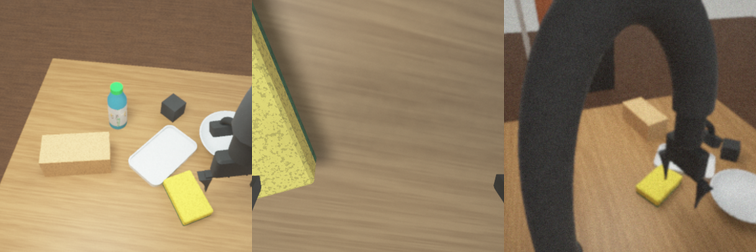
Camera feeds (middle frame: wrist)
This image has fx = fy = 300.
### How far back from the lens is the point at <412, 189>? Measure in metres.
0.206 metres

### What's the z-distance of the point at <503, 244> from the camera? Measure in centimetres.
24.3 centimetres

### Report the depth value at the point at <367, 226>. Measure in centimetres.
21.7 centimetres

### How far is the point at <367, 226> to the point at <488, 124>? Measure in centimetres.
10.9 centimetres

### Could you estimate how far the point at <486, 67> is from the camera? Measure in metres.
0.173 metres

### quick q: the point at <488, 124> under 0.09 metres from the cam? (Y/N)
N

